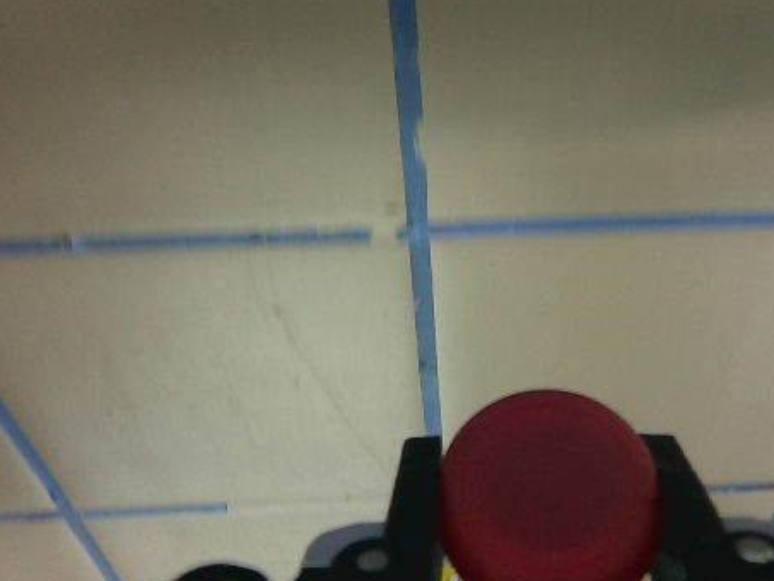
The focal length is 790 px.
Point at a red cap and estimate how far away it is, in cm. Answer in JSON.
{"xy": [549, 481], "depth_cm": 12.7}
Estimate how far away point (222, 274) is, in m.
0.380
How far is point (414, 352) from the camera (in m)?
0.424
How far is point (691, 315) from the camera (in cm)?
41.5
